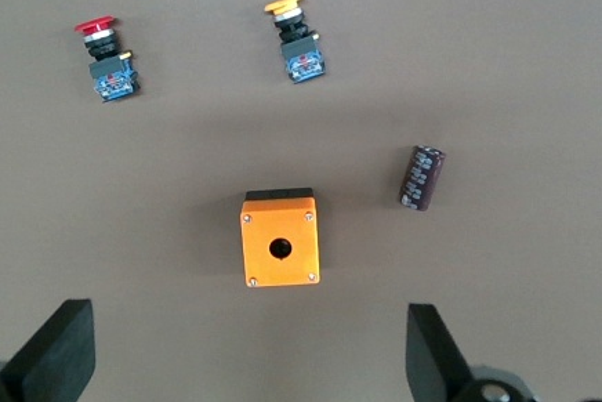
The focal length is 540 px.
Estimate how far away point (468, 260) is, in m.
0.581
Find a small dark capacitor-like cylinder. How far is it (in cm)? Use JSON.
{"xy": [427, 162], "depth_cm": 53.5}
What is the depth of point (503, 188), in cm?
56.4
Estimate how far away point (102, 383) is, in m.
0.614
